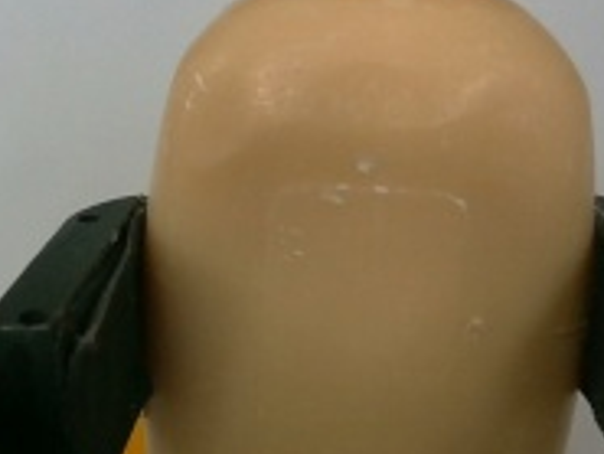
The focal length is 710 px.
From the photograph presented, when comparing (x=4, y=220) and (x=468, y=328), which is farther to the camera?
(x=4, y=220)

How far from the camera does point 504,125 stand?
2.81 inches

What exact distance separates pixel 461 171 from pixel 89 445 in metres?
0.046

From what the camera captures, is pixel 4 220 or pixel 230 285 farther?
pixel 4 220

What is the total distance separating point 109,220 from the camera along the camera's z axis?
3.44 inches

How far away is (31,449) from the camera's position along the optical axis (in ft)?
0.218

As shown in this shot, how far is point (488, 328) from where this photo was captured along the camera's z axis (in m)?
0.076

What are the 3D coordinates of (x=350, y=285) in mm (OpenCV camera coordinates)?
(5, 6, 74)

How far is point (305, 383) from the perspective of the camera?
0.077 meters

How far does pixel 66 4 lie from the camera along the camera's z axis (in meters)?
0.228

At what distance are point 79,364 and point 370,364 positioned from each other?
30 millimetres

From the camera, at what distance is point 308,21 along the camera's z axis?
2.88 inches

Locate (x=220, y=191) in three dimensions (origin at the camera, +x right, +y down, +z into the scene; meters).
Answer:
(-0.009, -0.004, 0.075)

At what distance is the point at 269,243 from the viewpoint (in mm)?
75

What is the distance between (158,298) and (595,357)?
5.3cm

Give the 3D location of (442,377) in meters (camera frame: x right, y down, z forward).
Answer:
(0.015, 0.016, 0.077)

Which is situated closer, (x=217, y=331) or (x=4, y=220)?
(x=217, y=331)

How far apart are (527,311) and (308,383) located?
2.5cm

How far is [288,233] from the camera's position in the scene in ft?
0.242

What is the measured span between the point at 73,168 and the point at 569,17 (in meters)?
0.153

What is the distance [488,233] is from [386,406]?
21 millimetres
